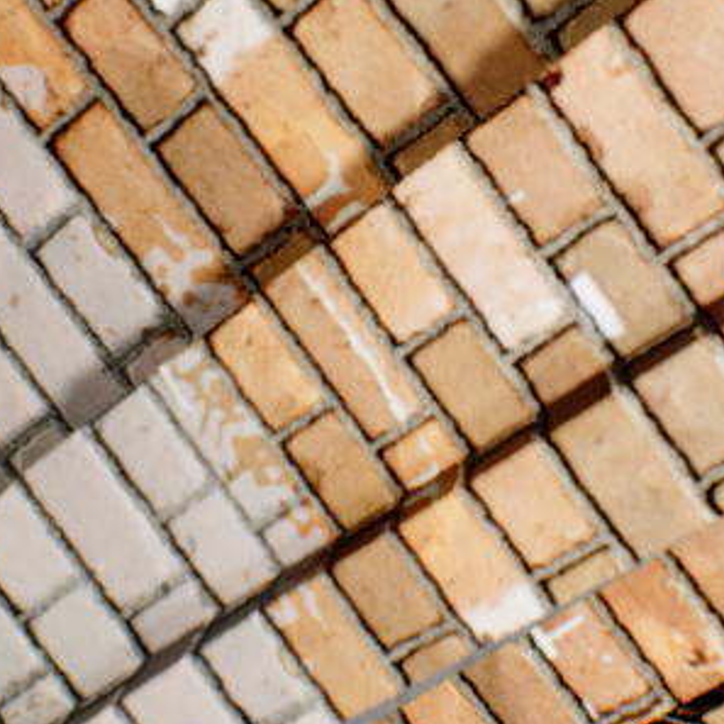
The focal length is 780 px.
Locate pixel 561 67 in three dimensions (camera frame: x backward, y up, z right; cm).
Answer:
(-55, 22, 15)

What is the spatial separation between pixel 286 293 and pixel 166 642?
0.37 metres

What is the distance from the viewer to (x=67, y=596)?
84 cm

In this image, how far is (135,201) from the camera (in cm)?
79

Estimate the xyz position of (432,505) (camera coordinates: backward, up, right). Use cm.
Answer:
(-64, -10, 6)

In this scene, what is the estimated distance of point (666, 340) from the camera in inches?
22.8

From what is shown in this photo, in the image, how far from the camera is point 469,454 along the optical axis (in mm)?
674

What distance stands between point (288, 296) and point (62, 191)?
1.02 feet

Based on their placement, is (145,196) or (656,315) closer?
(656,315)

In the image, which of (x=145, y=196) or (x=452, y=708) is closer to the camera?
(x=145, y=196)

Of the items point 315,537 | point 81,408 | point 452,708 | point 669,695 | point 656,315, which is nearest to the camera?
point 656,315

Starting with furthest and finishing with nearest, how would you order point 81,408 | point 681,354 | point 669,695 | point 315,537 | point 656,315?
point 669,695 > point 81,408 > point 315,537 > point 656,315 > point 681,354

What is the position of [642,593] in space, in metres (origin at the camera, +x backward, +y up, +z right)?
(-0.95, -0.25, 0.32)

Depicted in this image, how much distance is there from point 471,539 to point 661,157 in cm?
33

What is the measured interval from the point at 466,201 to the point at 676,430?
0.23 meters

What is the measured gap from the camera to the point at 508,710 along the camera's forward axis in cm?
104

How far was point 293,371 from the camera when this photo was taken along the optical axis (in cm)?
70

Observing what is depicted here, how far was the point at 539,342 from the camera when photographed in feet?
2.07

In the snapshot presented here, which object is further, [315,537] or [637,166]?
[315,537]

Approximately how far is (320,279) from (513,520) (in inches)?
9.6

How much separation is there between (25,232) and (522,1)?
565 mm

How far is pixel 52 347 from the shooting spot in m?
0.87

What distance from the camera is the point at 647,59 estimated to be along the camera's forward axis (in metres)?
0.53
